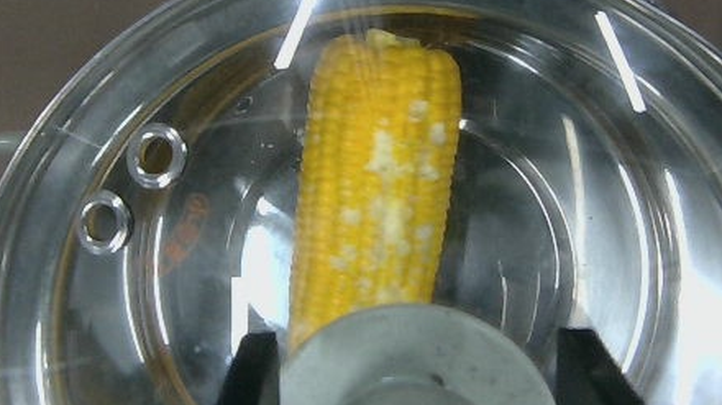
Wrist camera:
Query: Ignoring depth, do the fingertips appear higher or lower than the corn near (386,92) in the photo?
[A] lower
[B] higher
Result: A
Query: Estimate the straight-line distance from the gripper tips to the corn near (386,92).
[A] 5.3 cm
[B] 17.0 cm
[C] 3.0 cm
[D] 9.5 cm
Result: D
